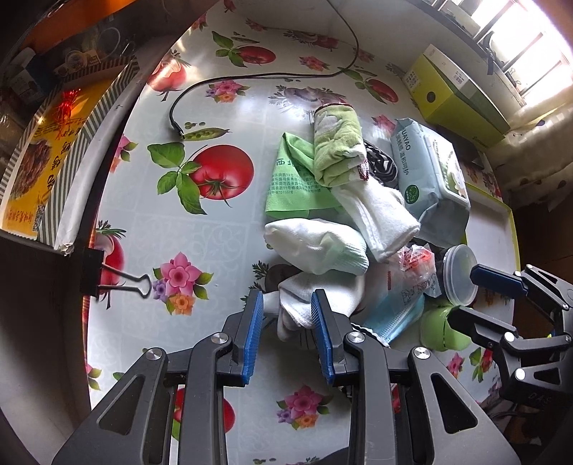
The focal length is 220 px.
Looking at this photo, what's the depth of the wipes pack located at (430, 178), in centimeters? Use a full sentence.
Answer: The depth of the wipes pack located at (430, 178) is 20.5 cm.
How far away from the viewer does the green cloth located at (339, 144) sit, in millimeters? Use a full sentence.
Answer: In camera coordinates, the green cloth located at (339, 144) has a depth of 184 mm.
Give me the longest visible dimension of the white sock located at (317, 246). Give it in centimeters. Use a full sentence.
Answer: The actual length of the white sock located at (317, 246) is close to 7.9 cm.
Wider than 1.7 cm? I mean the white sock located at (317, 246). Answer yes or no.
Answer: yes
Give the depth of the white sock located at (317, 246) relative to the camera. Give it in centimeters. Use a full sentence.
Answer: The white sock located at (317, 246) appears at a camera distance of 15.6 cm.
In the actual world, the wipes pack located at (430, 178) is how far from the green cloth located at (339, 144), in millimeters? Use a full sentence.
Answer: Taking depth into account, the wipes pack located at (430, 178) and the green cloth located at (339, 144) are 120 mm apart.
